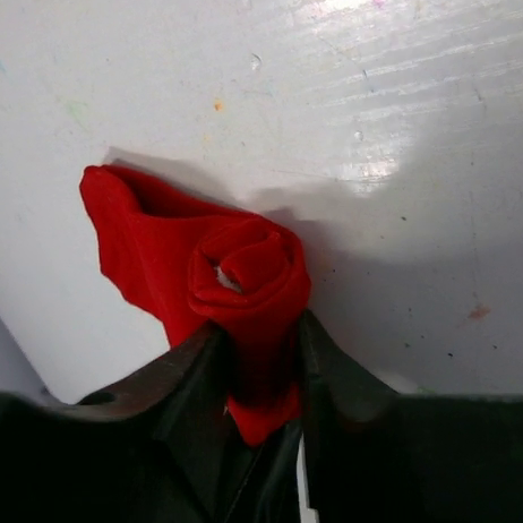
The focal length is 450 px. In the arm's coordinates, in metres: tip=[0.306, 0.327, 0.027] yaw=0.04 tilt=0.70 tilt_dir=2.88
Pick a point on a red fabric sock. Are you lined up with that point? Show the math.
Red fabric sock: at (170, 243)
Going straight down, the gripper lands at: (290, 296)
Offset right in the image ≈ -0.038 m
Offset up in the image ≈ 0.018 m
Image right, in the arm's axes = (cos(yaw), sin(yaw)) = (cos(0.04), sin(0.04)) = (0.999, 0.040)
Image up, in the arm's axes = (-sin(yaw), cos(yaw)) = (-0.040, 0.999)
Move = offset right * image right + offset up * image up = -0.038 * (0.999, 0.040) + 0.018 * (-0.040, 0.999) = (-0.039, 0.016) m
New position = tip + move = (0.306, 0.327) + (-0.039, 0.016) = (0.267, 0.343) m
Distance to move = sqrt((-0.039)^2 + 0.016^2) = 0.042 m
Lined up (within 0.02 m)? 0.042 >= 0.02, so no
